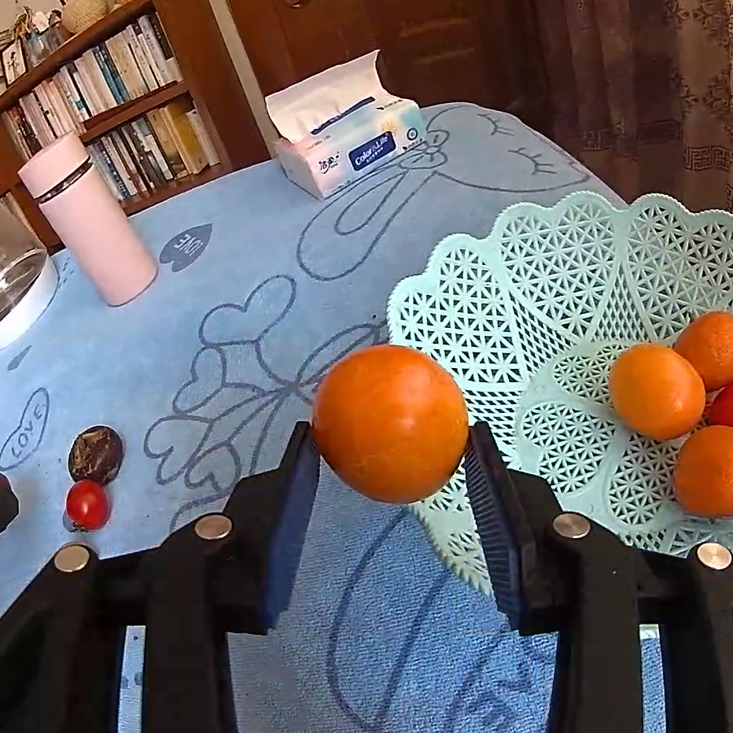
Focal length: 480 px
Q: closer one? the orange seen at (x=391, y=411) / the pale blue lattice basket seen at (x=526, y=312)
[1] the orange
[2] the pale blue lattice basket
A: 1
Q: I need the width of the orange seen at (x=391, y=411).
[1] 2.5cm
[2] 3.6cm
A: 2
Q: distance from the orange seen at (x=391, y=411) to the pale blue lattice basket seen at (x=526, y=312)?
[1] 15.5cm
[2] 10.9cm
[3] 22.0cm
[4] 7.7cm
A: 1
